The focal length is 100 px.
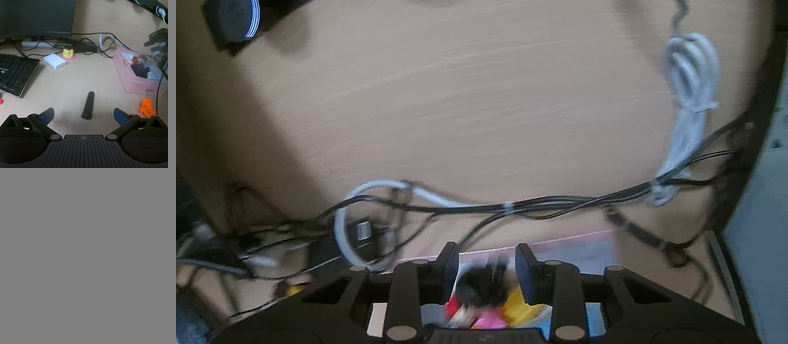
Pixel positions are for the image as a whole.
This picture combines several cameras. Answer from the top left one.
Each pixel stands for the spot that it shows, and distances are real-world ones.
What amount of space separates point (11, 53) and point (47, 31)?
0.215 meters

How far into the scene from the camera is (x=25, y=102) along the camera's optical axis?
21.0 cm

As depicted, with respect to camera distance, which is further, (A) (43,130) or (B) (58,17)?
(B) (58,17)

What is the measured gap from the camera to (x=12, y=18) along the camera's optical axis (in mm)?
243

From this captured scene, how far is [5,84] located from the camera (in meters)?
0.198

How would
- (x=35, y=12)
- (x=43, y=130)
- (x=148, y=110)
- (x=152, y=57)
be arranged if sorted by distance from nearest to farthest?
(x=43, y=130) < (x=148, y=110) < (x=35, y=12) < (x=152, y=57)

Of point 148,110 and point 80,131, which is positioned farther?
point 148,110

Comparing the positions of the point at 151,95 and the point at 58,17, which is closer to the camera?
the point at 58,17

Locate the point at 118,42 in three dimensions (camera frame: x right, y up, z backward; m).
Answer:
(0.175, 0.213, -0.443)

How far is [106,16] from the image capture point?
362mm

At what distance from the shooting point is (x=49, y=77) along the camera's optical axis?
0.285 meters

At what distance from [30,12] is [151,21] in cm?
55.9

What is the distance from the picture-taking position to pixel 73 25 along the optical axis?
407mm

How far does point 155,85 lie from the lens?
0.874 ft

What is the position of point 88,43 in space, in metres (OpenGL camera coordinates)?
(0.023, 0.191, -0.428)

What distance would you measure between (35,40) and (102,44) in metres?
0.341

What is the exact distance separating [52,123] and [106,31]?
17.71 inches

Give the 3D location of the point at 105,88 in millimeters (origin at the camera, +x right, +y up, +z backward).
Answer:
(67, -13, -290)

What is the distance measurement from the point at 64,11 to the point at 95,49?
0.761 ft

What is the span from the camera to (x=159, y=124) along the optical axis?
6.5 cm

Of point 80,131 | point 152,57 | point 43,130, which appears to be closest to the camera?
point 43,130

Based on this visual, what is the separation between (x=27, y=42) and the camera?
15.34 inches

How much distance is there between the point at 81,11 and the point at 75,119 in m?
0.438
